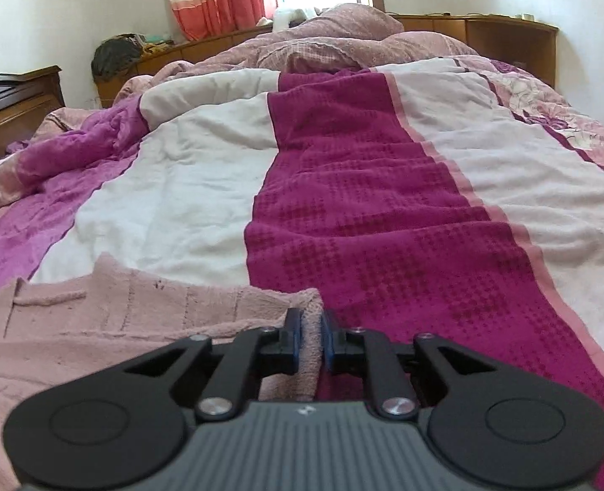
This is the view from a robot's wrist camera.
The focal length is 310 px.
<question>Give an estimate of the distance between the patchwork quilt @ [366, 217] and the surface at [502, 345]. Answer in millimeters. Tell me briefly.</question>
<answer>Between the patchwork quilt @ [366, 217] and the surface at [502, 345], the distance is 131 millimeters.</answer>
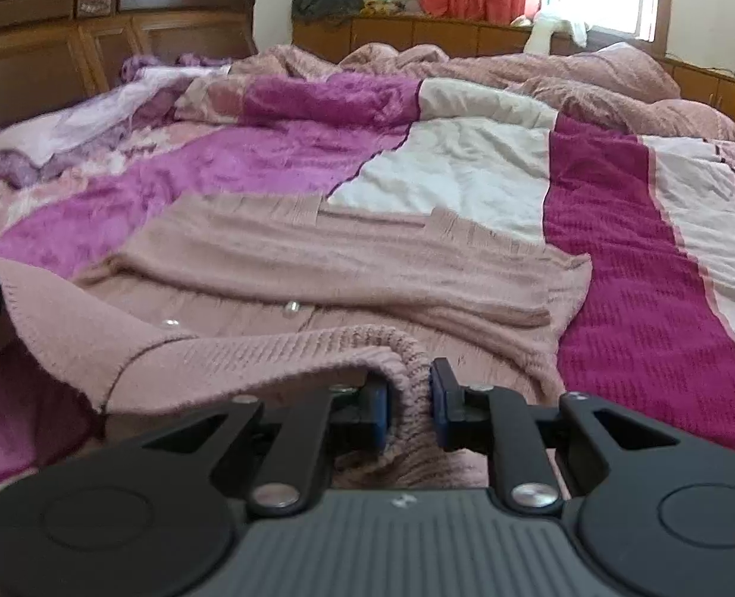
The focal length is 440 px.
<question>Give an estimate of the distance between the surface at [259, 93] and the wooden headboard @ [72, 32]. Answer in millimeters. Tell me briefly.</question>
<answer>Between the surface at [259, 93] and the wooden headboard @ [72, 32], the distance is 854 millimeters.</answer>
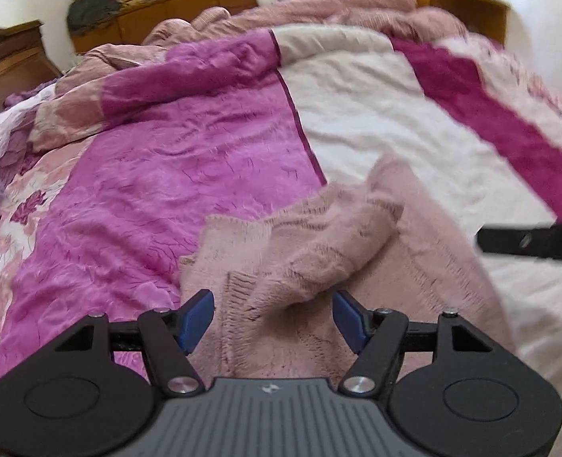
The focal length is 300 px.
<question>Give an estimate of the distance between the rumpled magenta-and-cream quilt @ [201, 167] and the surface at [145, 2]. Answer in millimeters. Tell me briefly.</question>
<answer>Between the rumpled magenta-and-cream quilt @ [201, 167] and the surface at [145, 2], the distance is 2147 millimeters.</answer>
